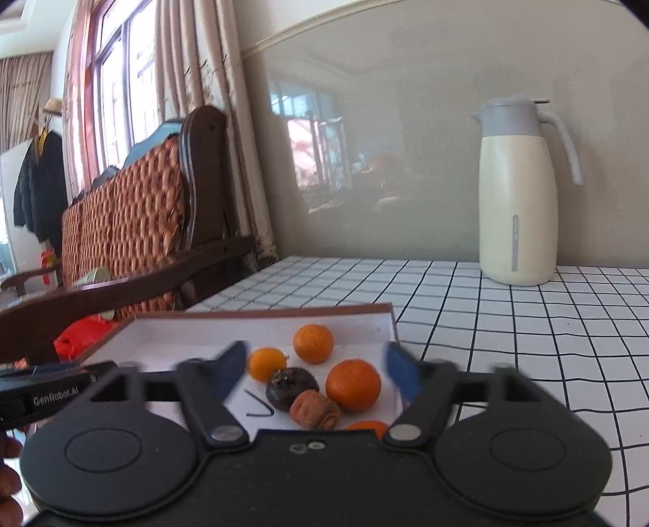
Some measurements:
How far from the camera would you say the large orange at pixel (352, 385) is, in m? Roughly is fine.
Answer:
Depth: 0.21 metres.
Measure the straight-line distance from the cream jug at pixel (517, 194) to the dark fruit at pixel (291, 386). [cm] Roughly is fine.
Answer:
Close to 37 centimetres.
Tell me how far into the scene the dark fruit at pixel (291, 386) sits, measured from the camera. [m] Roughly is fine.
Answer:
The depth is 0.22 metres.
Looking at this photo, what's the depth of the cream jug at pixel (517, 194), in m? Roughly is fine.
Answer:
0.33 metres.
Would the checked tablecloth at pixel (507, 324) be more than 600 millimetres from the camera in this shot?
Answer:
no
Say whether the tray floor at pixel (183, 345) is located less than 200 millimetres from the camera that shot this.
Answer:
no
